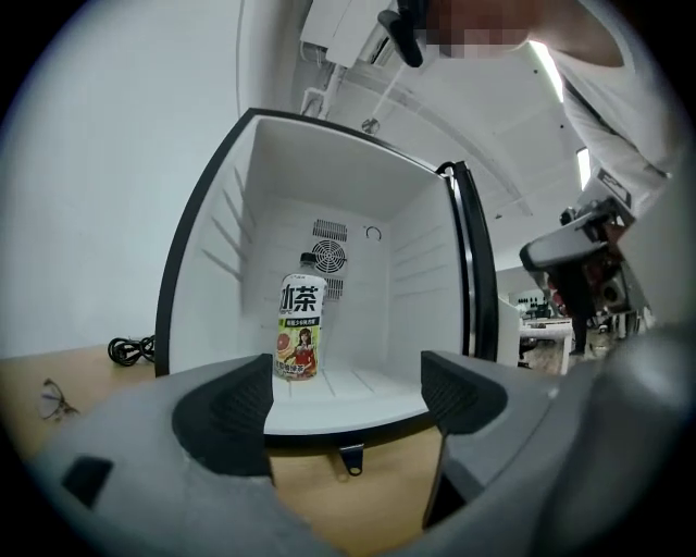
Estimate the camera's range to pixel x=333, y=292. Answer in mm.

~379 millimetres.

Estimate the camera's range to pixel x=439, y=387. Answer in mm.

~61 millimetres.

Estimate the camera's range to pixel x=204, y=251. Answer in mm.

~151 millimetres.

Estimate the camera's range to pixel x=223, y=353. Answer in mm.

~213 millimetres.

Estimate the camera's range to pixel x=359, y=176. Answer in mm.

~306 millimetres.

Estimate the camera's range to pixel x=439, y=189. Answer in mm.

~291 millimetres.

